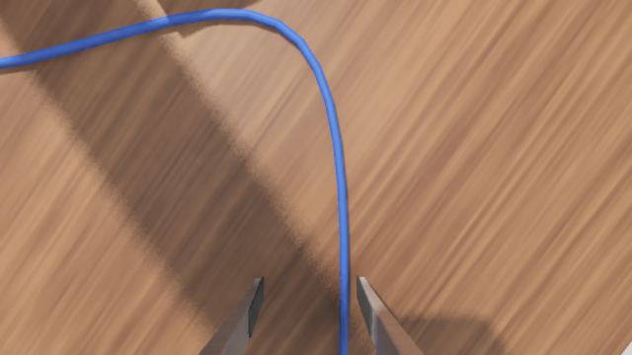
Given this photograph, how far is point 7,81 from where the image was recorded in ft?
0.412

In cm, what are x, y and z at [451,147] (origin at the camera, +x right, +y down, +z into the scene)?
(6.8, -1.5, 13.3)

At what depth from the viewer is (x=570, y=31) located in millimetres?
132

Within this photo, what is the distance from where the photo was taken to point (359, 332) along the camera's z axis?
13.8 cm

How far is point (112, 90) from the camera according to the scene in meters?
0.127

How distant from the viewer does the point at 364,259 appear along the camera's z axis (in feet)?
0.445

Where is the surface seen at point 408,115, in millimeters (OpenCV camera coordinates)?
(46, -31, 132)

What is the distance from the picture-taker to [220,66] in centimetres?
12.8

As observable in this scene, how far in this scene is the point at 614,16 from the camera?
13.2cm

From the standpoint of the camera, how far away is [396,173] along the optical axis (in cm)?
13.3

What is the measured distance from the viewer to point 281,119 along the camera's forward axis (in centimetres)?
13.0
